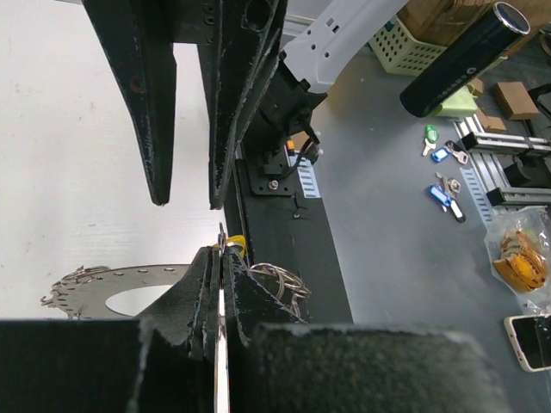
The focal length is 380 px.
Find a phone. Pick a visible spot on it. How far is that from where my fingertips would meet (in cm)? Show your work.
Where the fingertips would meet: pixel (222, 256), depth ≈ 14.9 cm
Phone: pixel (547, 335), depth ≈ 58.8 cm
Forward = object depth − fingertip depth = 58.8 − 14.9 = 43.9 cm
Right of the fingertips ≈ 51.3 cm
Down from the fingertips ≈ 18.3 cm
Total distance = √(forward² + right² + down²) = √(43.9² + 51.3² + 18.3²) = 70.0 cm
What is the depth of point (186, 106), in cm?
56.6
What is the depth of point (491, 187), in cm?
72.4
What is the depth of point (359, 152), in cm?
64.5
